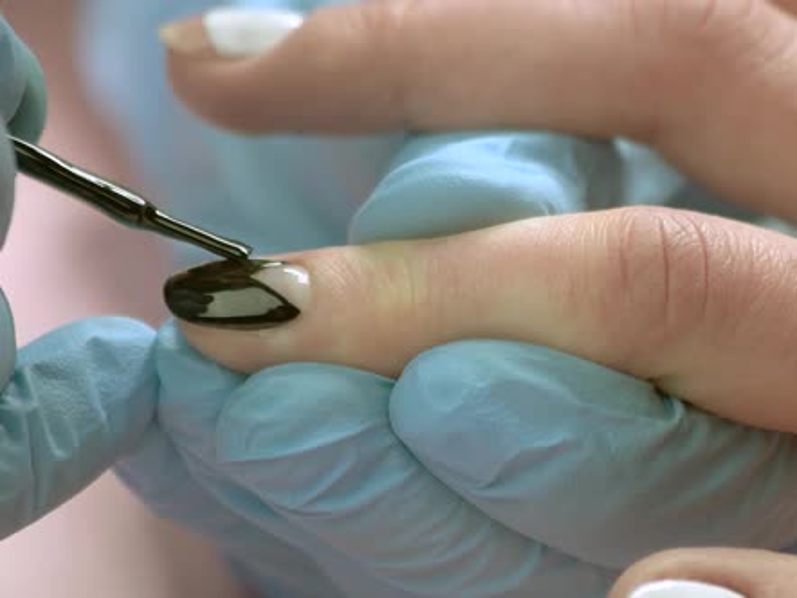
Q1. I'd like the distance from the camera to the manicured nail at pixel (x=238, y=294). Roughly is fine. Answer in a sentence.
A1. The depth is 14 centimetres.

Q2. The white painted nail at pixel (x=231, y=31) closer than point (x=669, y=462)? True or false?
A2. false

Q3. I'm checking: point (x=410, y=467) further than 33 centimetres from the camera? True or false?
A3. false

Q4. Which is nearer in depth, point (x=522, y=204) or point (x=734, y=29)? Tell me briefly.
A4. Going with point (x=522, y=204).

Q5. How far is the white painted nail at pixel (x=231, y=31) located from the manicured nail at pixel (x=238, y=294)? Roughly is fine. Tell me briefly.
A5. 6 centimetres

